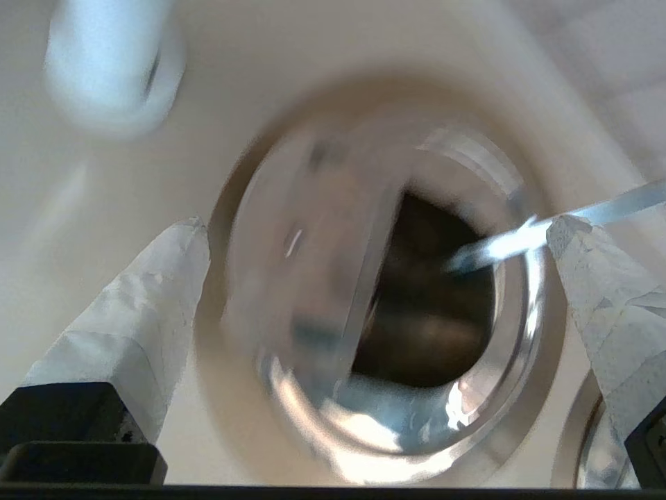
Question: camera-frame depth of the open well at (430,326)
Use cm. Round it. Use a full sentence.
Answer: Seen from the camera, the open well at (430,326) lies at a depth of 31 cm.

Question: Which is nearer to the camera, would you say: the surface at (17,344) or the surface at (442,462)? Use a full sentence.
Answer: Of the surface at (17,344) and the surface at (442,462), the shallower in depth is the surface at (17,344).

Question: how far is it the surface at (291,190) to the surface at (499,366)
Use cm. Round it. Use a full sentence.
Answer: The surface at (291,190) and the surface at (499,366) sit about 21 cm from each other.

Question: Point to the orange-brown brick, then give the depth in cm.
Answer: I can't see the orange-brown brick here.

